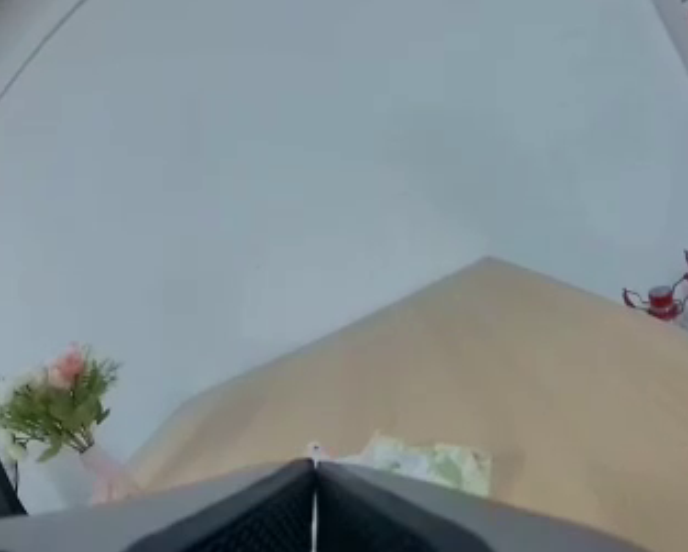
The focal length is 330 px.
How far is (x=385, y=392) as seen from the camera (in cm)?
44.4

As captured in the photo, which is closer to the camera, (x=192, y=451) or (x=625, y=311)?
(x=625, y=311)

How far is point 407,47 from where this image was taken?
739mm

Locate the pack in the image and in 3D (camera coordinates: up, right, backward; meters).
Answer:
(429,462), at (-0.126, 0.059, -0.202)

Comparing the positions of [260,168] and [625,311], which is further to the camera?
[260,168]

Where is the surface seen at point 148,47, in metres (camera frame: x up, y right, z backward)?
(0.677, -0.554, -0.782)

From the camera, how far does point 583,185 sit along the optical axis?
75.3 centimetres

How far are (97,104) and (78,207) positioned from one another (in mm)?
332

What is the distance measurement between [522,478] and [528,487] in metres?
0.010

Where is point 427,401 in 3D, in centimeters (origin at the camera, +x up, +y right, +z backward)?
(-14.9, 10.1, -37.6)

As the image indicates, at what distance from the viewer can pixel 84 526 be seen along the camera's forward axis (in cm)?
5.2

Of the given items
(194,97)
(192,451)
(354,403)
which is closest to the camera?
(354,403)

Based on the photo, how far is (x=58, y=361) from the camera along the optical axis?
411mm

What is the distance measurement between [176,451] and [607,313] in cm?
76.3

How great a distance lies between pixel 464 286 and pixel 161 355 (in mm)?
901

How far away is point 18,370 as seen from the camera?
1.053 metres

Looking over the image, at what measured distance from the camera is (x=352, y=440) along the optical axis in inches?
14.57

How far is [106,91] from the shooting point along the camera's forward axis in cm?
81.4
